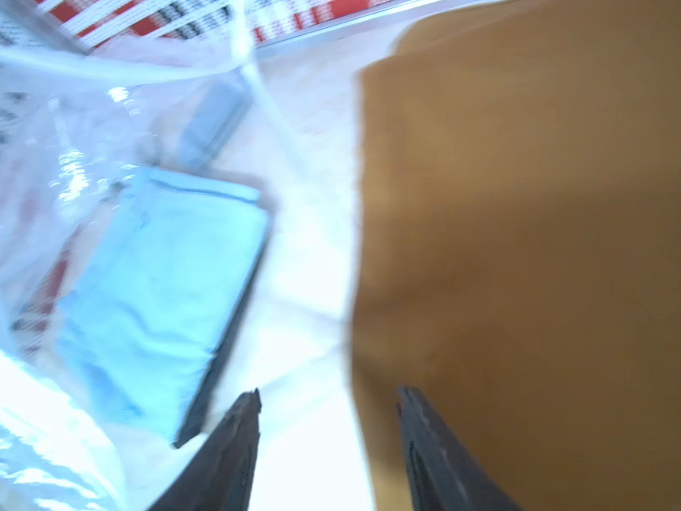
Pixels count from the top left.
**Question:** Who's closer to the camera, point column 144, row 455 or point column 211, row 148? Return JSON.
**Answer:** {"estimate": "point column 144, row 455"}

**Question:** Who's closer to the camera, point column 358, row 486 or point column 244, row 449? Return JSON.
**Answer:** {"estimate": "point column 244, row 449"}

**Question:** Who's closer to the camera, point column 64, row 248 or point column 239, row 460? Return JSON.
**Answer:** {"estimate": "point column 239, row 460"}

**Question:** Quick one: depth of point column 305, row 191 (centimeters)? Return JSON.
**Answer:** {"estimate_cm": 33.7}

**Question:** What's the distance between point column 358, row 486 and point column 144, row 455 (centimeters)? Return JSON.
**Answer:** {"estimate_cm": 26.8}

